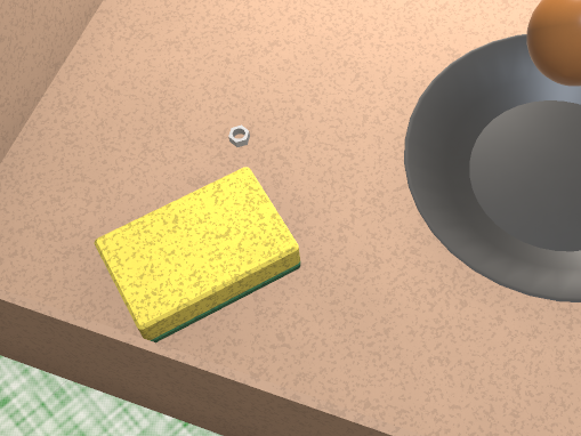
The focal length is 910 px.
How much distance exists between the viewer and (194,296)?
557 mm

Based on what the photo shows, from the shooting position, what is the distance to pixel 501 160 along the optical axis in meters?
0.619

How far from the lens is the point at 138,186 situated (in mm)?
633

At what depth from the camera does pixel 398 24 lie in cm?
69.0

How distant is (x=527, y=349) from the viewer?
554 millimetres

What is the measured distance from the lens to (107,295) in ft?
1.947

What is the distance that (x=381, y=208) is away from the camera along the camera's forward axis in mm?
612

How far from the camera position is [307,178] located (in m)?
0.627

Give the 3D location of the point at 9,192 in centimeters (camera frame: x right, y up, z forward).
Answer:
(-19.2, 1.7, 63.8)

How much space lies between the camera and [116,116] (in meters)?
0.664

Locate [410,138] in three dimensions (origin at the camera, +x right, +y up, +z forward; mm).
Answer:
(80, 53, 610)

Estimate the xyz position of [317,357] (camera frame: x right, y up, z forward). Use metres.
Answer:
(0.017, -0.087, 0.562)
